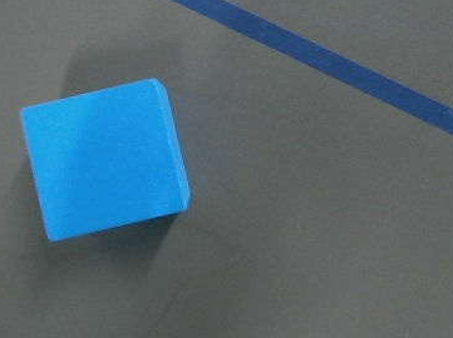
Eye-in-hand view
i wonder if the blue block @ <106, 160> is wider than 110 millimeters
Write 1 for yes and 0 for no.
0
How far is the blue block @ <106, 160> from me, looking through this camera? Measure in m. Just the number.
0.203
